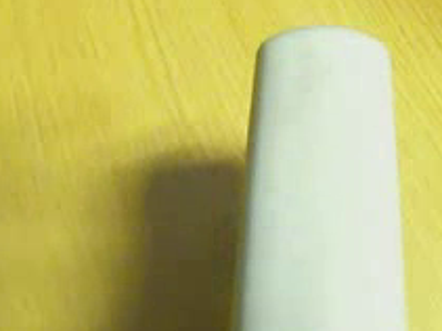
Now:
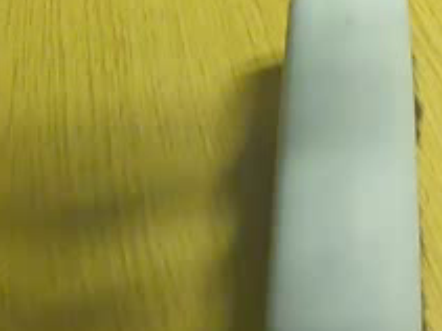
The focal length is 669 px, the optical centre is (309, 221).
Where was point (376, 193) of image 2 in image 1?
moved
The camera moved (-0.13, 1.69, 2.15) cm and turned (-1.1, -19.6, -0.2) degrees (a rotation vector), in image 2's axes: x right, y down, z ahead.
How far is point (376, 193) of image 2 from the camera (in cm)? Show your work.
Same point in image 1: it moved, so can't triangulate
Depth by eye ~ 14.0 cm
